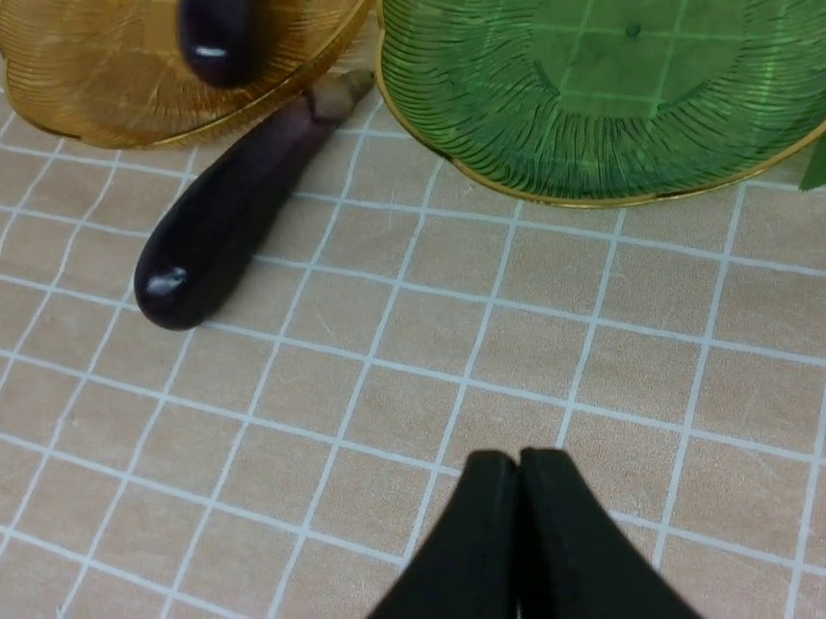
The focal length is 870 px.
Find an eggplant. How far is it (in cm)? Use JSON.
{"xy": [215, 225], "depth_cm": 41.1}
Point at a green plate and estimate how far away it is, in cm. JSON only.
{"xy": [621, 62], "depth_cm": 40.4}
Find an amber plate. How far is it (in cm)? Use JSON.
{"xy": [99, 81], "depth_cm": 49.9}
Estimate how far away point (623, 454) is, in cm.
33.7
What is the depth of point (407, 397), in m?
0.373
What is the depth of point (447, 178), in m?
0.406
